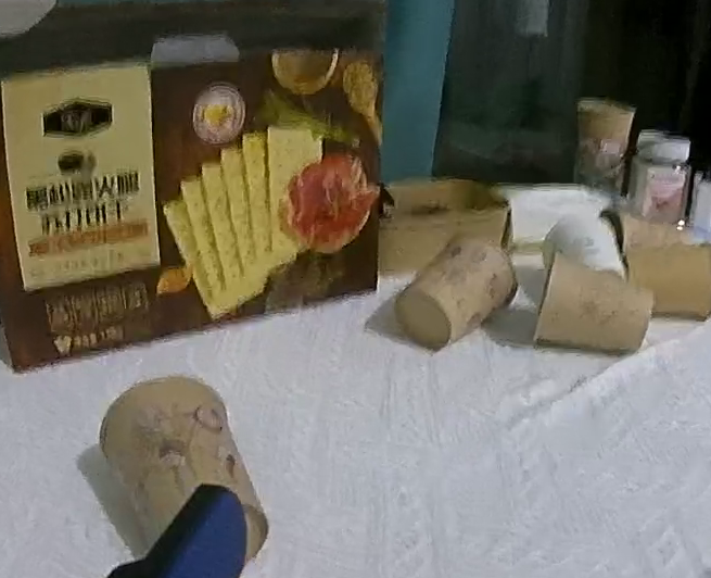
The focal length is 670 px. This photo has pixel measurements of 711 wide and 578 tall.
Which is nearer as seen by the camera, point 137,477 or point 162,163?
point 137,477

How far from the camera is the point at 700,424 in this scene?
15.83 inches

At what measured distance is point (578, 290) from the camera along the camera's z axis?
47.4 cm

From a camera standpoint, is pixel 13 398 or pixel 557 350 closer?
pixel 13 398

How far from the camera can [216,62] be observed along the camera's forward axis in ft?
1.518

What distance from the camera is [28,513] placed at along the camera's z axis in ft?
1.082

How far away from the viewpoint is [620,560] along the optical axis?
0.300 meters

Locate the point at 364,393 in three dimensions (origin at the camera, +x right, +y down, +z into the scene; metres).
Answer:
(0.005, 0.071, 0.453)

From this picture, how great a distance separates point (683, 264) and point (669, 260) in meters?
0.013

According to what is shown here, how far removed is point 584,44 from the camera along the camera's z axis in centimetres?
130.9

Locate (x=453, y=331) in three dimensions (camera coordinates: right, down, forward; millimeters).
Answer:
(72, 32, 489)

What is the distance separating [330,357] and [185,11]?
0.905ft

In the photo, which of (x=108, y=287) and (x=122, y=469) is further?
(x=108, y=287)

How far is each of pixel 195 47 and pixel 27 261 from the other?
0.636 feet

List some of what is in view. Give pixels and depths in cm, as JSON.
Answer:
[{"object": "cracker box", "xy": [185, 197], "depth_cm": 49.0}, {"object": "brown paper cup", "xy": [174, 452], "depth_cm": 29.8}, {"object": "white tablecloth", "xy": [499, 544], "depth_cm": 31.8}]

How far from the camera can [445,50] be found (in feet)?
2.120

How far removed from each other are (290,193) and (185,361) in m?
0.155

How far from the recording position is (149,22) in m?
0.429
